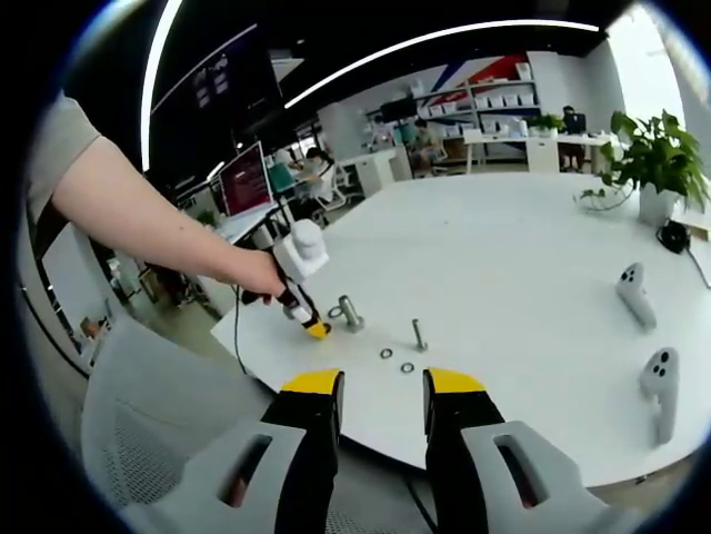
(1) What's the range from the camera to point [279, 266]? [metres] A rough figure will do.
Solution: Close to 0.32 metres.
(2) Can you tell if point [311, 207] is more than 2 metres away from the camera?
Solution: yep
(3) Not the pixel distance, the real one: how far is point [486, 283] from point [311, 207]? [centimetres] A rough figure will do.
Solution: About 280 centimetres apart.
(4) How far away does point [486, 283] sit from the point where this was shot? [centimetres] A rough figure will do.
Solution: It's 40 centimetres away.
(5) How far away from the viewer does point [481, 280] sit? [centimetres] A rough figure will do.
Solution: Looks like 41 centimetres.
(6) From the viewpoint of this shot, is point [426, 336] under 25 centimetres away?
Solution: nope
